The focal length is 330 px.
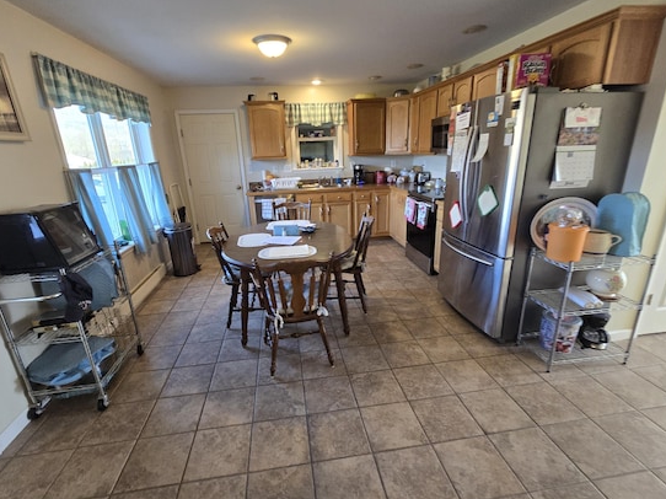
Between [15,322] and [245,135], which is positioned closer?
[15,322]

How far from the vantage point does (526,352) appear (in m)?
2.35

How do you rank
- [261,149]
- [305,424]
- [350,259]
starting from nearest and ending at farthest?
[305,424], [350,259], [261,149]

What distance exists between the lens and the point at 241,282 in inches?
97.2

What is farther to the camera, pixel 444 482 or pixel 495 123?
pixel 495 123

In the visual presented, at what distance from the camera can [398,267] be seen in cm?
406

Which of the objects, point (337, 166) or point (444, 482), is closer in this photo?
point (444, 482)

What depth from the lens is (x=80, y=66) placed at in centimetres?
269

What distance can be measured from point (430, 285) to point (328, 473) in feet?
7.72

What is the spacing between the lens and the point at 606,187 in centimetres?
215

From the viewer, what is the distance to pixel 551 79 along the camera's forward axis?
235 centimetres

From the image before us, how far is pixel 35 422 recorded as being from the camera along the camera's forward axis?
1.82 m

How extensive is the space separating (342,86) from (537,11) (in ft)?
10.3

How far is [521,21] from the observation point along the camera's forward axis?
2.71 metres

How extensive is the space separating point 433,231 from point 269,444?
2.69 m

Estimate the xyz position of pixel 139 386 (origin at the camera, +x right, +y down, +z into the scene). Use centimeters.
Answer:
(-125, 88, 207)

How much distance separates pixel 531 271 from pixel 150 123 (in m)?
4.31

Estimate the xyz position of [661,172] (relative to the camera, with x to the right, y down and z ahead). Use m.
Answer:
(2.04, -0.47, 2.07)

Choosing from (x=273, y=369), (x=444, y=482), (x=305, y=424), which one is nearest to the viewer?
(x=444, y=482)

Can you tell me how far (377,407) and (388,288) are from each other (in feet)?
5.58

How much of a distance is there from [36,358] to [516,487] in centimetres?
264

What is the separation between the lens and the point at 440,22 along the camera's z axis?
2643mm

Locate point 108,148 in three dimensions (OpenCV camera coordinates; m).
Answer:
(-2.20, -0.99, 3.18)
